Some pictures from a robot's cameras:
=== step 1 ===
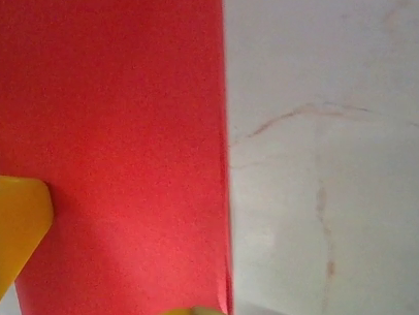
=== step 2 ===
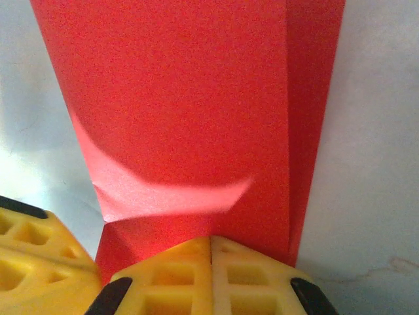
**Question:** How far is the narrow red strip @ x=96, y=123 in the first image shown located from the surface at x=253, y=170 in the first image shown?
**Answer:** 0.051 m

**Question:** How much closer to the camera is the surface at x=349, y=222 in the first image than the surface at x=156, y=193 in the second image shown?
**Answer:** 0.021 m

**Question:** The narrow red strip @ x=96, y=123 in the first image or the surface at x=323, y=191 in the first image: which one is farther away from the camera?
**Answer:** The narrow red strip @ x=96, y=123 in the first image

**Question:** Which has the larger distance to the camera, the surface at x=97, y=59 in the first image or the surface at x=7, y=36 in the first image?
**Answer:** The surface at x=7, y=36 in the first image

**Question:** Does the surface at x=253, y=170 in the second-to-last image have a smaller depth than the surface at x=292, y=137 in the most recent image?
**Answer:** No

